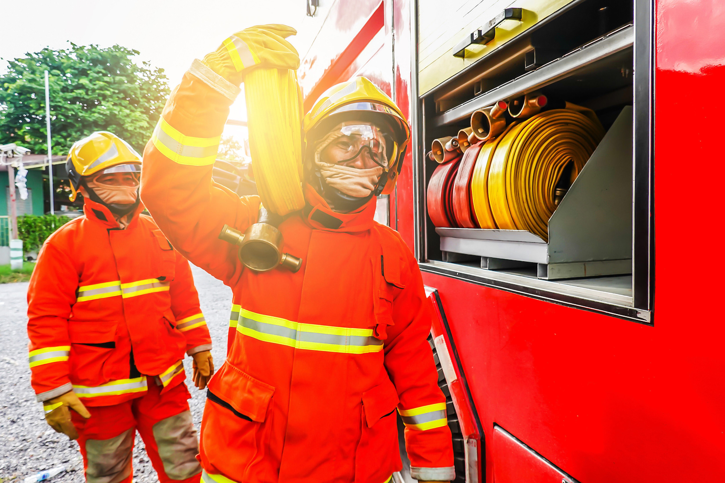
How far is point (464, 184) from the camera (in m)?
1.898
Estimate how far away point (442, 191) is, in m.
2.039
